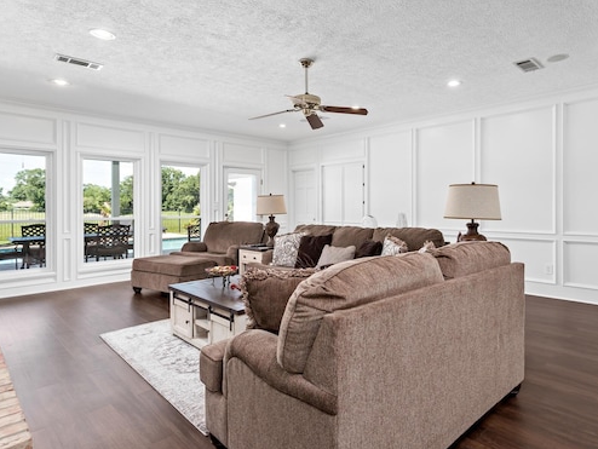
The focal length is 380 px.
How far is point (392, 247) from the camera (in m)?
3.62
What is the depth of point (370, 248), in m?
4.00
